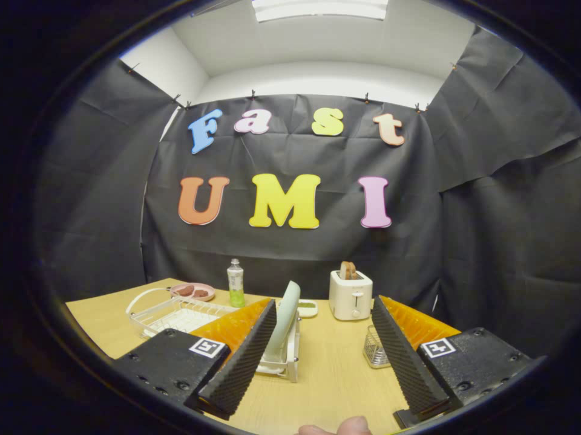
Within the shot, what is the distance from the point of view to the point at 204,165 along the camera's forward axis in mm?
1031

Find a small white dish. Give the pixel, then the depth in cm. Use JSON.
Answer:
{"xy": [307, 308], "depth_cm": 65.4}

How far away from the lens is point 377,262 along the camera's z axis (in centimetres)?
87.7

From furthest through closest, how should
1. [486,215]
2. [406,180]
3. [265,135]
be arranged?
[265,135]
[406,180]
[486,215]

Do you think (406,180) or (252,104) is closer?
(406,180)

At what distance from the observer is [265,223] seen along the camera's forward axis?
957mm

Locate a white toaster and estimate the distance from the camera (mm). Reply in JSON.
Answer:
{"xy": [350, 295], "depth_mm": 546}

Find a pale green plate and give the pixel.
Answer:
(284, 320)

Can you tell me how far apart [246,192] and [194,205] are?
322 millimetres

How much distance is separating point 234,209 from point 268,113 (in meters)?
0.688

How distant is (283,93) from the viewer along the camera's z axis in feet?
3.437

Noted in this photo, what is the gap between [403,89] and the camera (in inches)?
36.93

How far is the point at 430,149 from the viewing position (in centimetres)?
83.5

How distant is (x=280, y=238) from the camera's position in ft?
3.078

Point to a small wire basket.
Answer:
(375, 349)

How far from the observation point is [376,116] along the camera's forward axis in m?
0.947

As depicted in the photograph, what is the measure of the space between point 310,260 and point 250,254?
301 mm

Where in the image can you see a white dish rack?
(177, 314)

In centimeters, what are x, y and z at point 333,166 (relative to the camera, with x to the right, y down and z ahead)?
(21.2, -30.5, 95.9)

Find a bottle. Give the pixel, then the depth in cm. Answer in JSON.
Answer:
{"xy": [235, 283], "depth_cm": 68.4}

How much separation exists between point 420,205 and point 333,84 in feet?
3.584

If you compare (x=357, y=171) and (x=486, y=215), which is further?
(x=357, y=171)

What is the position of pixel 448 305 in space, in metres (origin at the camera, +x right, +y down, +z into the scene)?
(0.764, 0.519, 0.634)
